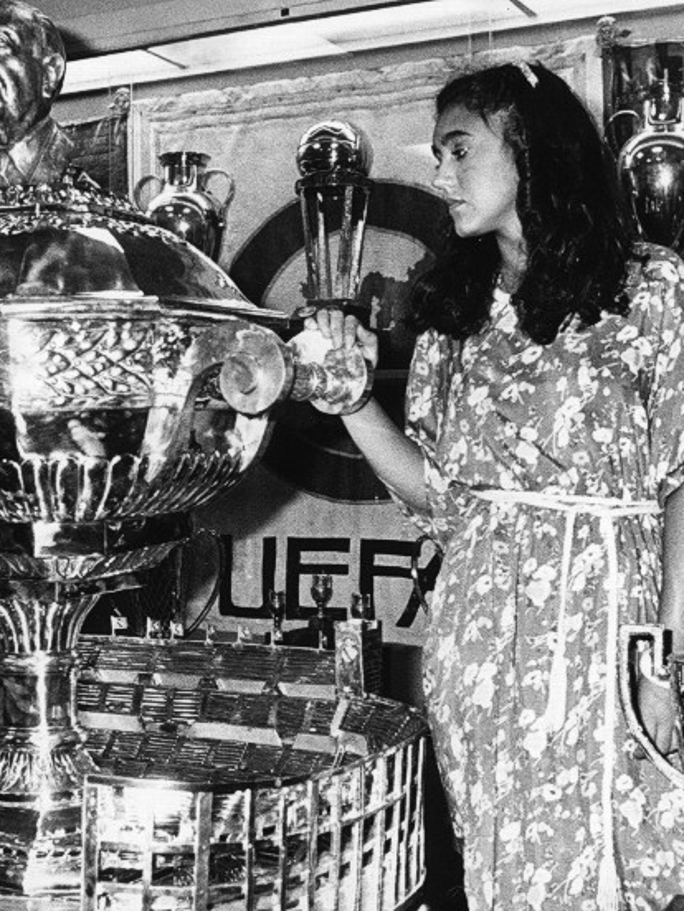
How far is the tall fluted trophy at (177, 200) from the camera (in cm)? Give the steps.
Opposite edges: (135, 185), (223, 247)
Actual span ≈ 20.5 cm
Apparent span = √((223 - 135)² + (247 - 185)²) = 108 px
Focal length ≈ 1350 px
Distance = focal length × actual span / apparent span = 1350 × 20.5 / 108 = 256.2 cm
